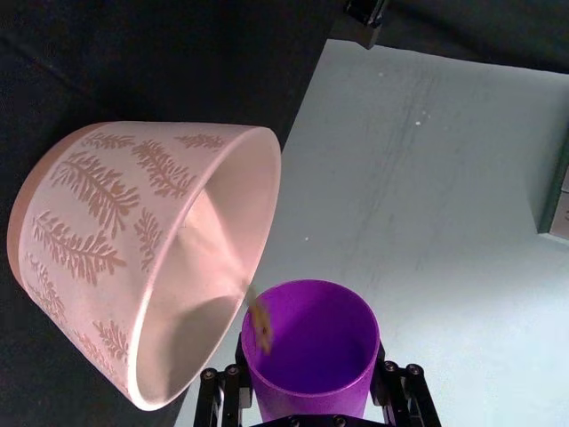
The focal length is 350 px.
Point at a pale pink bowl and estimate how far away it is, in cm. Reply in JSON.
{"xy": [140, 220], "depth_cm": 11.5}
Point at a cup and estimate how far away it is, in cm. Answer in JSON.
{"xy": [316, 369], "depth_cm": 16.5}
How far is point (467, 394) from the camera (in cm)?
67.1
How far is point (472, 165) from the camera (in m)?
0.731
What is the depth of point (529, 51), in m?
0.660
